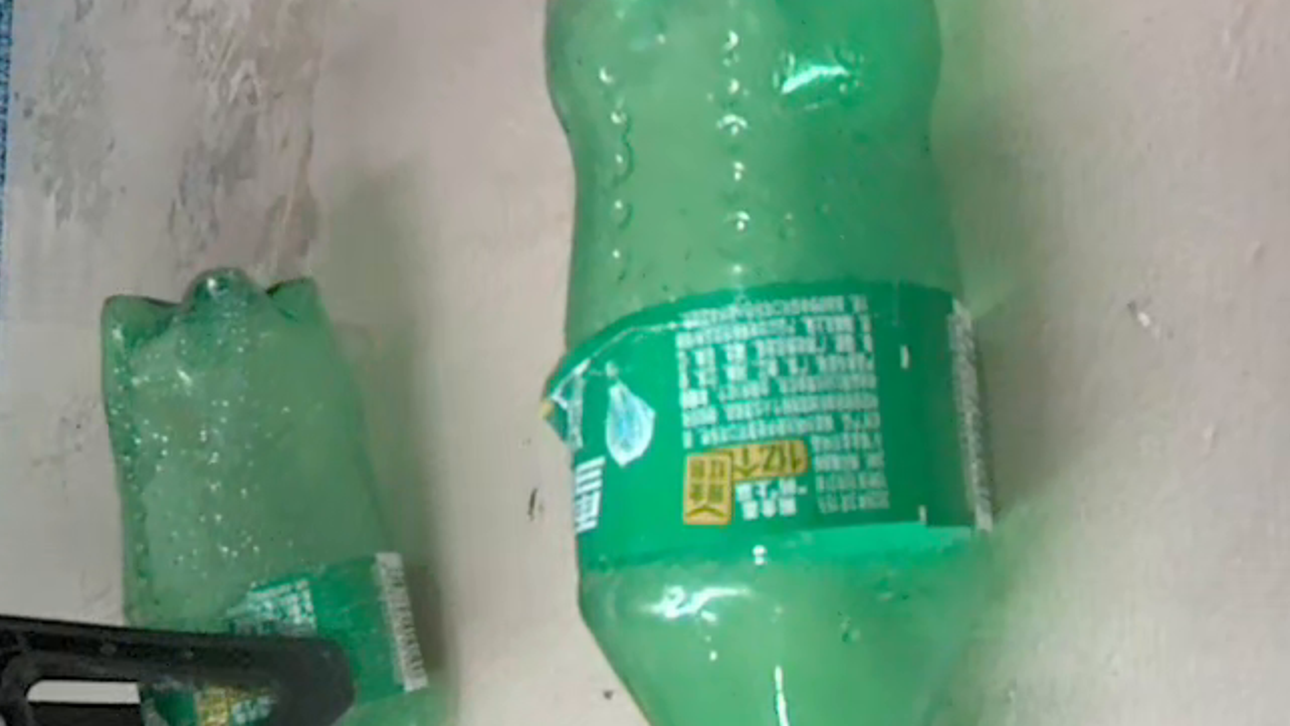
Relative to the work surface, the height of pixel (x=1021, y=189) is 0.0 cm.
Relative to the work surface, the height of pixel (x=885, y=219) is 3.5 cm.
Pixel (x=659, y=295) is 5.9 cm above the work surface.
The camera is 17.3 cm above the work surface.
